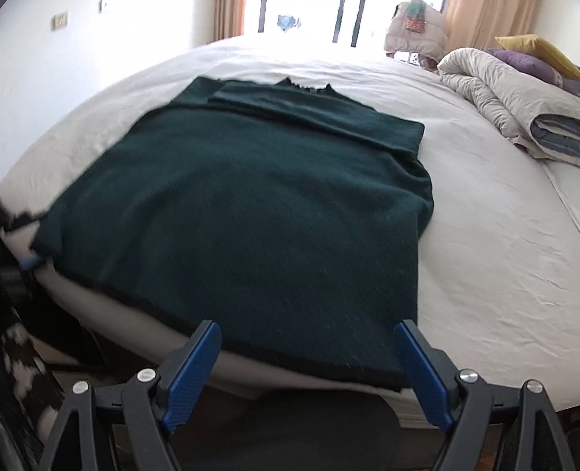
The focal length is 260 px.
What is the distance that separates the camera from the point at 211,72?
1.836 ft

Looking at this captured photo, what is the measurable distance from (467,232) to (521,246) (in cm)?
12.6

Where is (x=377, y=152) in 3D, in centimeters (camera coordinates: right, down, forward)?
(12.3, -12.0, 34.4)

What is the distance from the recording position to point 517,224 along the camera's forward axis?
1.014 ft

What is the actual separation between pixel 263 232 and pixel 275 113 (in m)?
0.246

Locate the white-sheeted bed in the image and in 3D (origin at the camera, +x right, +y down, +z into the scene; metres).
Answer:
[496,255], at (0.260, 0.021, 0.252)

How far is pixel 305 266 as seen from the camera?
202 mm

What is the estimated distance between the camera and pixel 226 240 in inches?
8.34

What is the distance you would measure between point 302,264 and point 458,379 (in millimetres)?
150

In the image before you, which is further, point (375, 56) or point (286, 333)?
point (375, 56)

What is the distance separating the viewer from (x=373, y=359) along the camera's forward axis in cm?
15.7

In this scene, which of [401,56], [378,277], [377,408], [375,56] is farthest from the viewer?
[401,56]

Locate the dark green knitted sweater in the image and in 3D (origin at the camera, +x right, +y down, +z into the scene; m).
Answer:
(246, 213), at (-0.039, -0.021, 0.233)

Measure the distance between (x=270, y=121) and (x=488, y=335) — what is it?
394mm

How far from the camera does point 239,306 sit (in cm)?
17.7

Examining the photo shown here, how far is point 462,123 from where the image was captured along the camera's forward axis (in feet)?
1.906

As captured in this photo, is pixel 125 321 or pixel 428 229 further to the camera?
pixel 428 229

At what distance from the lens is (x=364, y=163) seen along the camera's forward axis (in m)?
0.320

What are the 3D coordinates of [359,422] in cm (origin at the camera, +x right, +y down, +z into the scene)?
(4.6, 12.5, 13.7)
